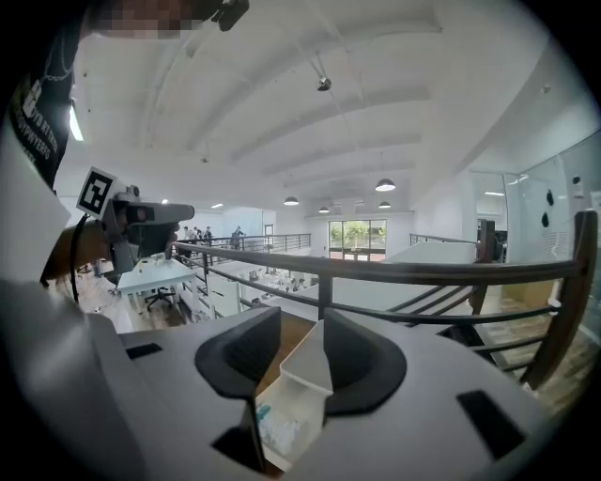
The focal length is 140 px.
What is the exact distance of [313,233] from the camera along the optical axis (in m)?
6.887

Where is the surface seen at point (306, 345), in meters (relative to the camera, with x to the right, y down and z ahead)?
(0.014, 0.337, 0.387)

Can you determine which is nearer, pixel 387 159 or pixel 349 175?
pixel 387 159

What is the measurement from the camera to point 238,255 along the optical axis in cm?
98.7

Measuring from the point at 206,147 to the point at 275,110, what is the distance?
2.503 meters

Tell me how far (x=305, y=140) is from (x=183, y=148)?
12.683ft

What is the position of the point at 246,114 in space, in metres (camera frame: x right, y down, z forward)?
(-1.305, -2.934, 2.564)

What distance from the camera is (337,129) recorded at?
10.462 ft

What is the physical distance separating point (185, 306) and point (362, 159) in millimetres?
6281

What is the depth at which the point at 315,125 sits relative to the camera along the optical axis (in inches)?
121.61

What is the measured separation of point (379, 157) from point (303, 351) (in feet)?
18.695

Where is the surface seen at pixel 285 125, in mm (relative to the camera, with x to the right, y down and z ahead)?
(-449, -2993, 3138)

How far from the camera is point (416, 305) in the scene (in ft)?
5.057

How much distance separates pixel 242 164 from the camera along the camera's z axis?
5.140 m

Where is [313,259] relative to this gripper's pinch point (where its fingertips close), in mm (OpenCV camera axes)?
(60, 46, 555)

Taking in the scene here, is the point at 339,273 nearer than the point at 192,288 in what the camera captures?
Yes

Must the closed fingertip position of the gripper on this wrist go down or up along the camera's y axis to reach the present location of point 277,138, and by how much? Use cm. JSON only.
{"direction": "up", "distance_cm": 284.0}

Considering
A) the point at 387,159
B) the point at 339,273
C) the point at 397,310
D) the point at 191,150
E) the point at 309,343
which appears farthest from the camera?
the point at 387,159

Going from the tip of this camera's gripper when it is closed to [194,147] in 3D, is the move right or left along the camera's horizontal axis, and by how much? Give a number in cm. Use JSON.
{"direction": "left", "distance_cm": 331.8}

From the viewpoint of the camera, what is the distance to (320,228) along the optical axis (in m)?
6.896

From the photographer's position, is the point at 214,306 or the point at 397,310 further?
the point at 397,310

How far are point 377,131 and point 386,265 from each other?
4.320 metres

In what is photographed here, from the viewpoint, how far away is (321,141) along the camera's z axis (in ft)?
12.554

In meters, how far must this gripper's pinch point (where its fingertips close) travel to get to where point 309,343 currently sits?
0.410

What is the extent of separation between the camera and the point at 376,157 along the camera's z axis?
423.7 centimetres

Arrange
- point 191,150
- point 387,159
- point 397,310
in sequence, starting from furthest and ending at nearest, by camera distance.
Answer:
point 387,159 → point 191,150 → point 397,310

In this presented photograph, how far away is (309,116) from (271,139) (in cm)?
126.2
